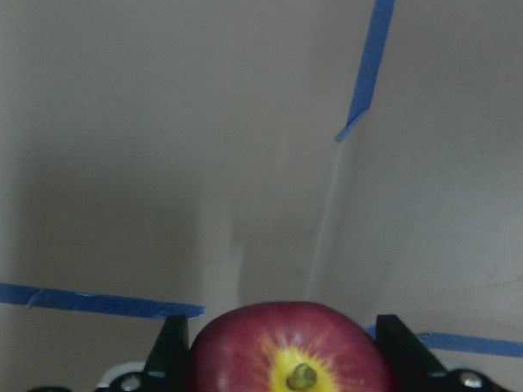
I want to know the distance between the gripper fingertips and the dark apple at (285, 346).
About 2.0 centimeters
